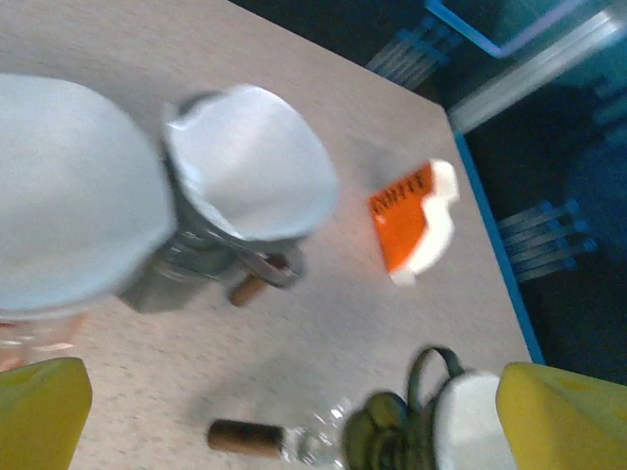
Figure out whether the white coffee filter at column 257, row 173 lies left or right of the hand. Reply in plain English.

To bring the tool in line with the white coffee filter at column 257, row 173, nudge it left.

Distance the end effector must still advance to come level with the white coffee filter at column 257, row 173 in cm? Reply in plain English.

The fingertips would come level with the white coffee filter at column 257, row 173 after a forward move of 16.4 centimetres.

